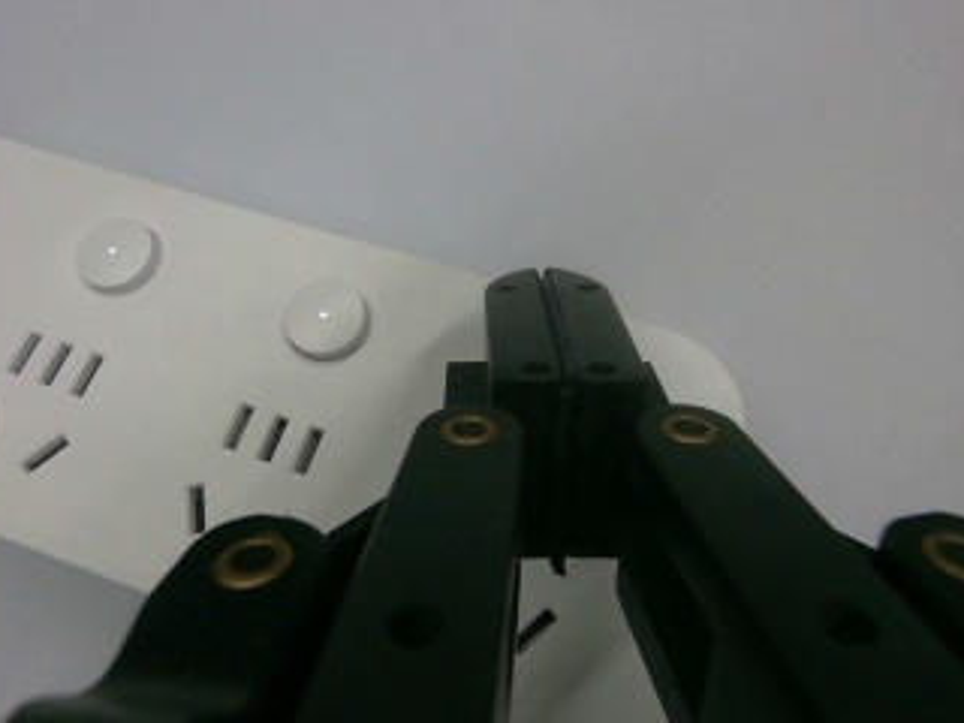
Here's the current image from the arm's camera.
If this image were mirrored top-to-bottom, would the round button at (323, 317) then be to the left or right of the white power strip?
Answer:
Right.
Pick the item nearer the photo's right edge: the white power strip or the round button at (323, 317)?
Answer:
The round button.
